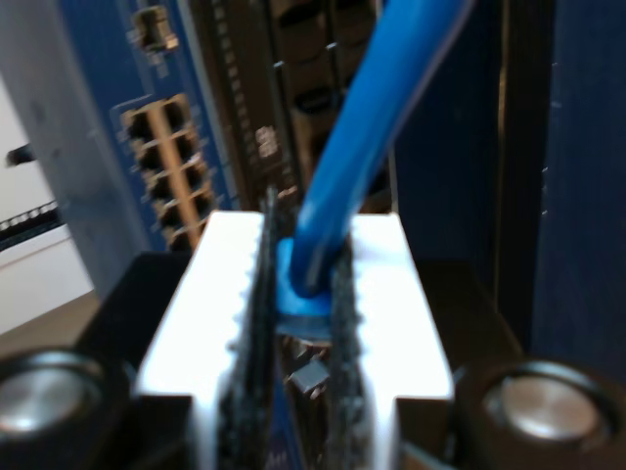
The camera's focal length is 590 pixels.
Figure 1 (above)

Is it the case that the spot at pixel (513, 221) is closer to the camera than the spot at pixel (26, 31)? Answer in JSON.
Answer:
{"estimate": false}
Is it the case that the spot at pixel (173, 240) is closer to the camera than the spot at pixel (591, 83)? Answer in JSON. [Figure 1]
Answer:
{"estimate": true}
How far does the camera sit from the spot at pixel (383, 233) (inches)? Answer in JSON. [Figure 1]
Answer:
{"estimate_in": 3.9}
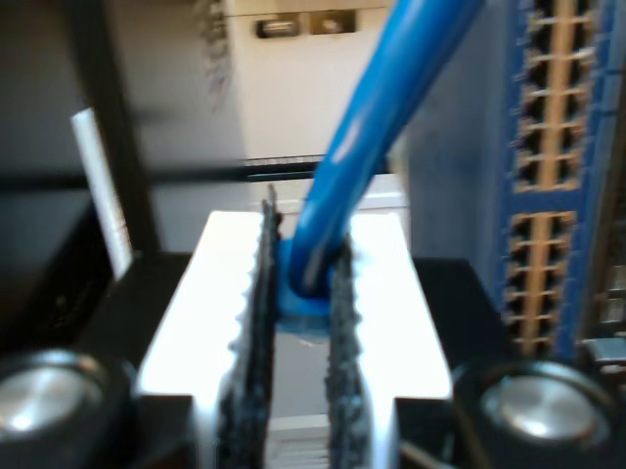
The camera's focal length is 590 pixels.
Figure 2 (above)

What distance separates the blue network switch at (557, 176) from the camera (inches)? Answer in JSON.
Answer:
{"estimate_in": 10.6}
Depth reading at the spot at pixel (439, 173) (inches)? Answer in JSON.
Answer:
{"estimate_in": 15.1}
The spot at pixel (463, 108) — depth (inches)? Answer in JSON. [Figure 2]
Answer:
{"estimate_in": 12.2}
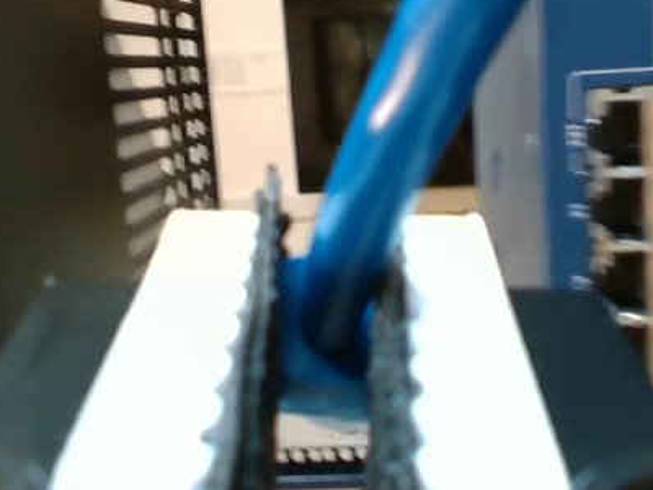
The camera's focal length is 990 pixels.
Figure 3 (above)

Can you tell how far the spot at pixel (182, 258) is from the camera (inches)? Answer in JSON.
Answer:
{"estimate_in": 3.8}
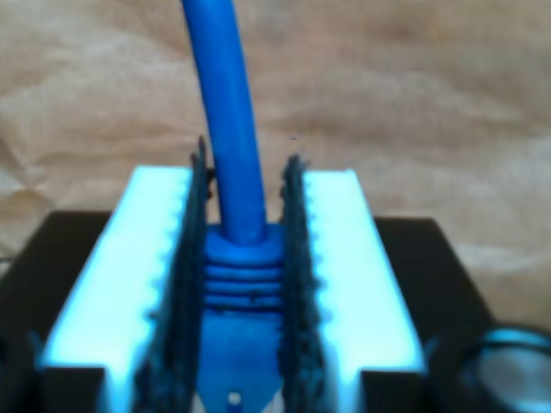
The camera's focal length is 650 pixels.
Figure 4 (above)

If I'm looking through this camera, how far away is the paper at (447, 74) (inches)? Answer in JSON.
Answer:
{"estimate_in": 11.3}
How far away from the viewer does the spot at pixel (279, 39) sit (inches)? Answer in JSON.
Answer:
{"estimate_in": 11.0}
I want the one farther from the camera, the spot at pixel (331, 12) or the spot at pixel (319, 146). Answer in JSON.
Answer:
{"estimate": "spot at pixel (319, 146)"}
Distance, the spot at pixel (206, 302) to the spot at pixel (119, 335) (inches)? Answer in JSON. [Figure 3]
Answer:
{"estimate_in": 0.3}
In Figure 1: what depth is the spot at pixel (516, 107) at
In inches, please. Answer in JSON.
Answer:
{"estimate_in": 14.5}
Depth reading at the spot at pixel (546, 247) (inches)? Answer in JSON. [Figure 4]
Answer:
{"estimate_in": 13.3}
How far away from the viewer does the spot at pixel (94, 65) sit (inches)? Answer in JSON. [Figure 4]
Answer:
{"estimate_in": 10.6}
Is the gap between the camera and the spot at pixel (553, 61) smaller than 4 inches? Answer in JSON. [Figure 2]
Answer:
{"estimate": false}
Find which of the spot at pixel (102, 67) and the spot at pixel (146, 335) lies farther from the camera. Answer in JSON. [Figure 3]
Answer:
{"estimate": "spot at pixel (102, 67)"}
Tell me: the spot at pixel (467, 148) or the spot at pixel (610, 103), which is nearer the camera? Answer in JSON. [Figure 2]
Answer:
{"estimate": "spot at pixel (610, 103)"}
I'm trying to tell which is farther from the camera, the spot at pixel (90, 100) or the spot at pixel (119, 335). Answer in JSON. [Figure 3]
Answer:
{"estimate": "spot at pixel (90, 100)"}
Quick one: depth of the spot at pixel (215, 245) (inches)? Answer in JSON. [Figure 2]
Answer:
{"estimate_in": 3.7}
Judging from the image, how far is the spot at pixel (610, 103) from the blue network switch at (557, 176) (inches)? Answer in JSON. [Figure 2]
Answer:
{"estimate_in": 1.5}
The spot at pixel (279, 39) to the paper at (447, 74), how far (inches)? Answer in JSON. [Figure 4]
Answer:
{"estimate_in": 2.9}
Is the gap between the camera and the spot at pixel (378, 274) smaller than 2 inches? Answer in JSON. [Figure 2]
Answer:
{"estimate": false}
